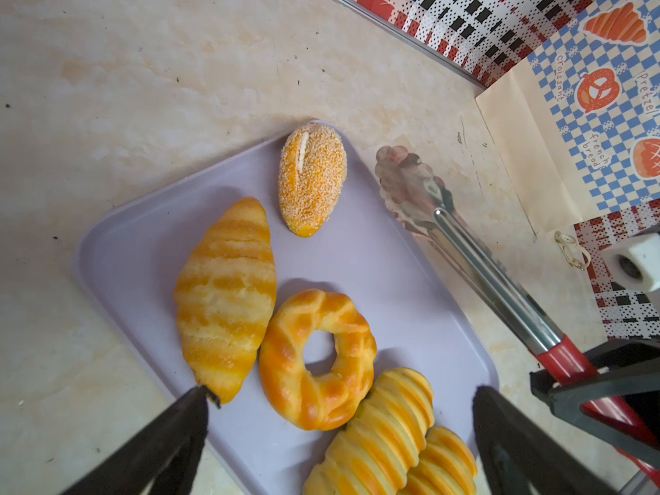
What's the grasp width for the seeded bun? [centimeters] 5.7 centimetres.
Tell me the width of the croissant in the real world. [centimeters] 6.8 centimetres.
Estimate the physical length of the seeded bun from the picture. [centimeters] 10.0 centimetres.
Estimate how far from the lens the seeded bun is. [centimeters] 24.0 centimetres.
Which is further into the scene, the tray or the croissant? The tray.
